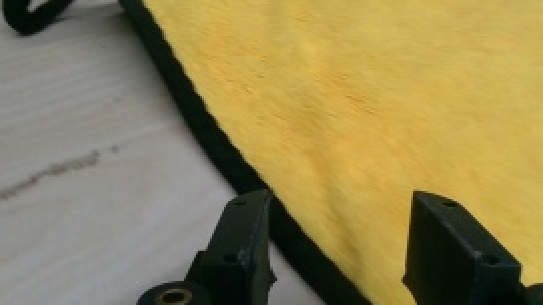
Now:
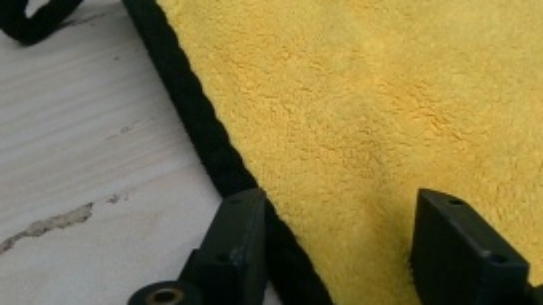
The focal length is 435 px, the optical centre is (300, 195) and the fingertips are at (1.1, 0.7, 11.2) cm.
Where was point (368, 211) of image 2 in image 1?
[311, 159]
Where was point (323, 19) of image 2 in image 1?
[269, 26]
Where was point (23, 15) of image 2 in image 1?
[25, 10]
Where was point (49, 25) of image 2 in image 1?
[45, 19]
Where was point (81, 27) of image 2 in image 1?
[71, 22]
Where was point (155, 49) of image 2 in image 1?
[148, 40]
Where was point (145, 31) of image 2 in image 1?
[139, 26]
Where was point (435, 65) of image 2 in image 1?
[352, 63]
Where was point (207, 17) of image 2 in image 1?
[182, 20]
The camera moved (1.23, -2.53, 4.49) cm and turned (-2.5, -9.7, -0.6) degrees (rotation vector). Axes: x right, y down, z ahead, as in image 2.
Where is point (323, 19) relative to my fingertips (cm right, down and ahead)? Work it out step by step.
Same point in image 1: (269, 26)
Lens distortion: small
Corrected for the turn = (269, 26) rotated by (2.5, 9.7, 0.6) degrees = (345, 3)
Disparity in x = 345 - 323 = 22 px
Pixels from centre = 345 - 300 = 45 px
Depth = (focal length · move right - pixels from centre · move ahead) / disparity = (435 · 1.23 - 45 · 4.49) / 22 = (535.05 - 202.05) / 22 = 333 / 22 = 15.1 cm
Right of the camera = (x - centre x) · depth / focal length = (323 - 300) · 15.1 / 435 = 0.8 cm
Down from the camera = (y - centre y) · depth / focal length = (19 - 195) · 15.1 / 435 = -6.1 cm
From the fingertips = (right, down, depth) - fingertips = (0.8, -6.1, 15.1) - (1.1, 0.7, 11.2) = (-0.3, -6.8, 3.9) cm
Between the fingers? no
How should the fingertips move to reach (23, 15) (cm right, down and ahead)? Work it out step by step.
Same point in image 1: (25, 10)
Lens distortion: small
Corrected for the turn = (25, 10) rotated by (2.5, 9.7, 0.6) degrees = (117, 2)
Disparity in x = 117 - 23 = 94 px
Pixels from centre = 117 - 300 = -183 px
Depth = (focal length · move right - pixels from centre · move ahead) / disparity = (435 · 1.23 - (-183) · 4.49) / 94 = (535.05 - (-821.67)) / 94 = 1356.72 / 94 = 14.4 cm
Right of the camera ≈ -9.3 cm
Down from the camera ≈ -6.1 cm
From the fingertips = (right, down, depth) - fingertips = (-9.3, -6.1, 14.4) - (1.1, 0.7, 11.2) = (-10.4, -6.8, 3.2) cm
Between the fingers? no
